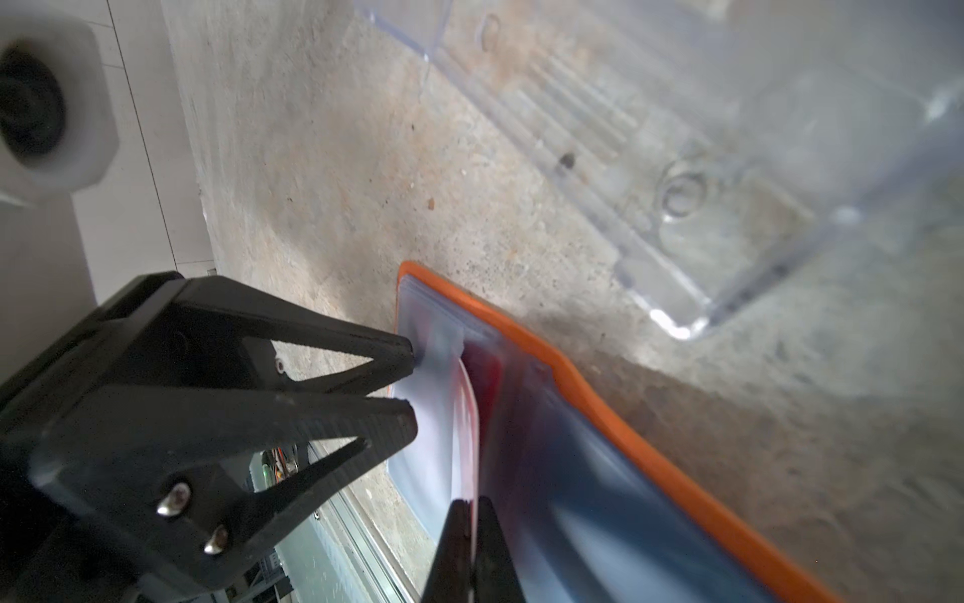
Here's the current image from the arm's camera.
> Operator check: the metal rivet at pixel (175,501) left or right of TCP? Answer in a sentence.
Relative to my fingers, the metal rivet at pixel (175,501) is on my left.
